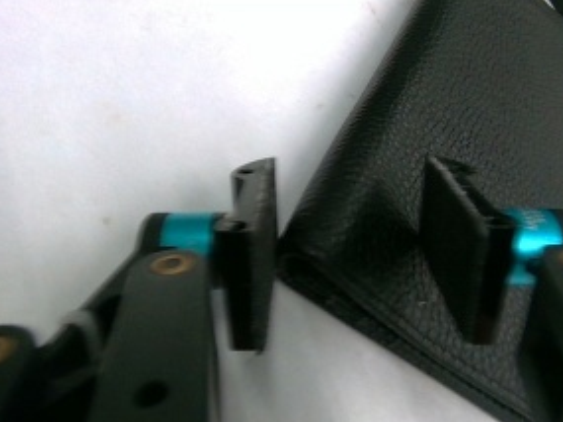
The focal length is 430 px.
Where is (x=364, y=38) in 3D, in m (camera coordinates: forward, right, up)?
(0.156, 0.031, 0.063)

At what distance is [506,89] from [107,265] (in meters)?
0.140

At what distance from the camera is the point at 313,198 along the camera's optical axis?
0.328 ft

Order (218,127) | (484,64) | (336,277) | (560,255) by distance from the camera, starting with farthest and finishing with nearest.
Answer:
(484,64) → (218,127) → (336,277) → (560,255)

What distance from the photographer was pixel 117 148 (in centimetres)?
10.4

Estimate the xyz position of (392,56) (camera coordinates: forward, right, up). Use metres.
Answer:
(0.140, 0.037, 0.051)

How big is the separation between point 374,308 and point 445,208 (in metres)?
0.026

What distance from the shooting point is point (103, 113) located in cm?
10.6

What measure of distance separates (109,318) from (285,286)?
42 millimetres

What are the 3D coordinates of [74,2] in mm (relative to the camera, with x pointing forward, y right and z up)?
(116, -53, 54)

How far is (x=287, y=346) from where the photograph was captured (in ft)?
0.330

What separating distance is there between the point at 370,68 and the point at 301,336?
98 mm

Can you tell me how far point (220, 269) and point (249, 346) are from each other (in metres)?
0.016

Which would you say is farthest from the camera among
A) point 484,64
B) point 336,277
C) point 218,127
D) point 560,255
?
point 484,64

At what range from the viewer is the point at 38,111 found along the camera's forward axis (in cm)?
10.1

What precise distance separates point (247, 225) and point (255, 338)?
2.3 centimetres

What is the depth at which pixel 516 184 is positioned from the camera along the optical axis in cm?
12.5

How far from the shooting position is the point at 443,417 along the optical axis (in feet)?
0.350

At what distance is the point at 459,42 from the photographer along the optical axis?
147 mm

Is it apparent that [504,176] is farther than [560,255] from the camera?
Yes

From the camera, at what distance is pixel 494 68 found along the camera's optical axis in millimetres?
150

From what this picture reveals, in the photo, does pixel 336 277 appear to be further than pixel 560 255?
Yes
